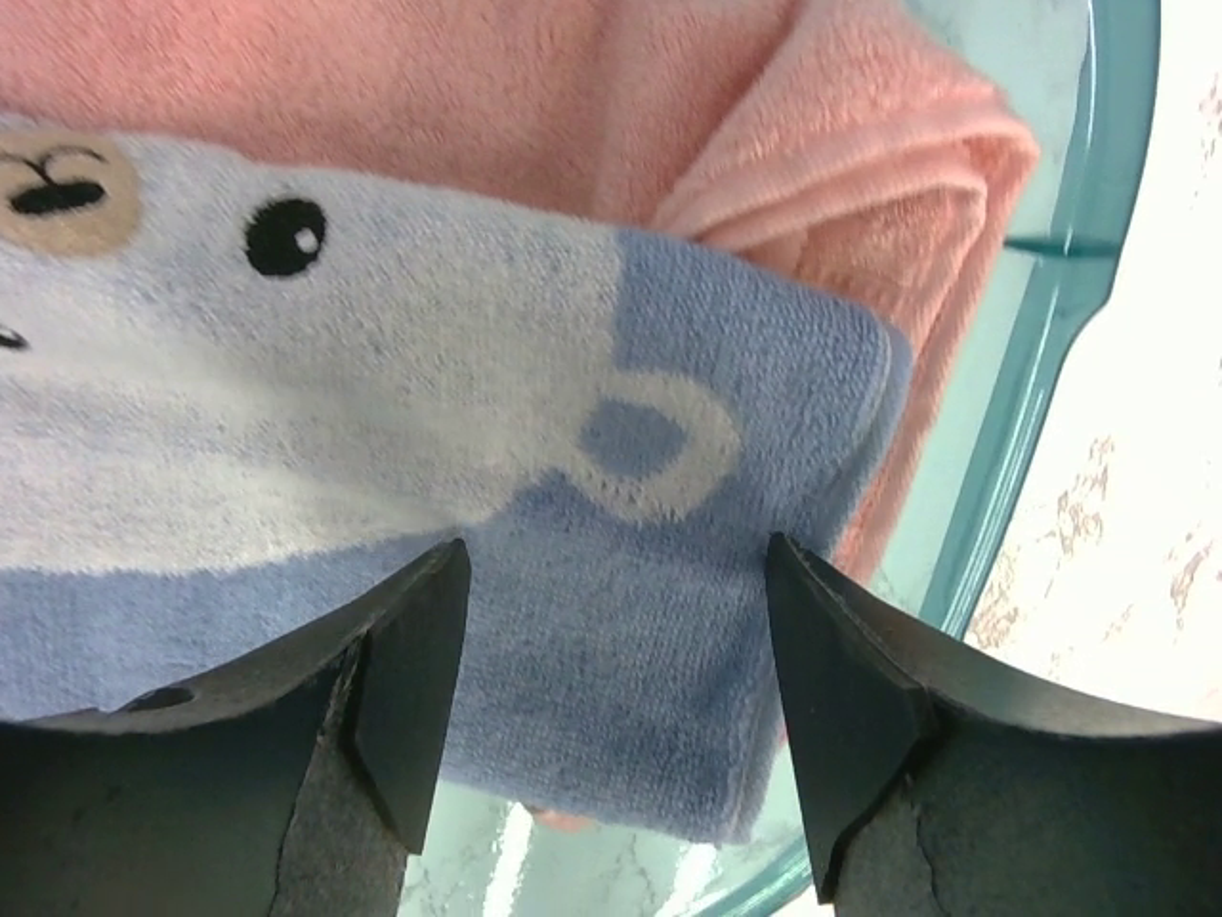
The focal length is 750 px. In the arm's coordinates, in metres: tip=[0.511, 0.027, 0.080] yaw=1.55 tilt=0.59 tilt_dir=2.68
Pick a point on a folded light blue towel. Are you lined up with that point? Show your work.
Folded light blue towel: at (631, 650)
Where the gripper would land: (605, 540)
Offset right in the image ≈ 0.004 m
Offset up in the image ≈ -0.024 m
Image right, in the arm's axes = (cos(yaw), sin(yaw)) = (cos(1.55), sin(1.55)) = (0.021, 1.000)
Image up, in the arm's axes = (-sin(yaw), cos(yaw)) = (-1.000, 0.021)
Move = offset right × image right + offset up × image up = 0.004 × (0.021, 1.000) + (-0.024) × (-1.000, 0.021) = (0.024, 0.003) m
New position = tip + move = (0.511, 0.027) + (0.024, 0.003) = (0.535, 0.030) m
Distance to move = √(0.024² + 0.003²) = 0.024 m
Lined up (within 0.02 m)? 0.024 ≥ 0.02, so no
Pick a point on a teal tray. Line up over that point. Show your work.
Teal tray: at (1070, 287)
Where the gripper would land: (605, 540)
Offset right in the image ≈ 0.170 m
Offset up in the image ≈ 0.039 m
Image right, in the arm's axes = (cos(yaw), sin(yaw)) = (cos(1.55), sin(1.55)) = (0.021, 1.000)
Image up, in the arm's axes = (-sin(yaw), cos(yaw)) = (-1.000, 0.021)
Move = offset right × image right + offset up × image up = 0.170 × (0.021, 1.000) + 0.039 × (-1.000, 0.021) = (-0.035, 0.171) m
New position = tip + move = (0.511, 0.027) + (-0.035, 0.171) = (0.476, 0.198) m
Distance to move = √((-0.035)² + 0.171²) = 0.175 m
Lined up already (within 0.02 m)? 0.175 ≥ 0.02, so no
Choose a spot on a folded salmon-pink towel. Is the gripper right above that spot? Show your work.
Folded salmon-pink towel: at (478, 96)
Where the gripper would land: (605, 540)
Offset right in the image ≈ -0.016 m
Offset up in the image ≈ 0.088 m
Image right, in the arm's axes = (cos(yaw), sin(yaw)) = (cos(1.55), sin(1.55)) = (0.021, 1.000)
Image up, in the arm's axes = (-sin(yaw), cos(yaw)) = (-1.000, 0.021)
Move = offset right × image right + offset up × image up = -0.016 × (0.021, 1.000) + 0.088 × (-1.000, 0.021) = (-0.088, -0.014) m
New position = tip + move = (0.511, 0.027) + (-0.088, -0.014) = (0.423, 0.013) m
Distance to move = √((-0.088)² + (-0.014)²) = 0.089 m
Lined up (within 0.02 m)? 0.089 ≥ 0.02, so no
